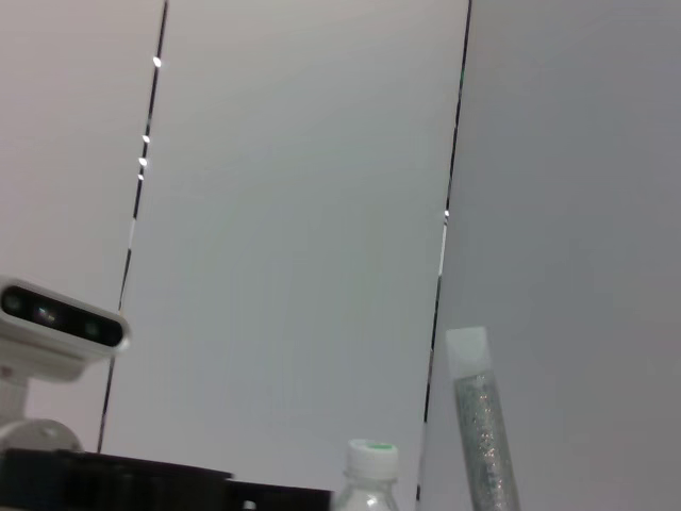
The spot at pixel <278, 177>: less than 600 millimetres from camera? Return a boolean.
false
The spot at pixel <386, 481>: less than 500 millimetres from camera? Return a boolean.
true
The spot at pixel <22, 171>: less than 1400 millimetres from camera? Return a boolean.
true
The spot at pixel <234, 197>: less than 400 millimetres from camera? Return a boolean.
false
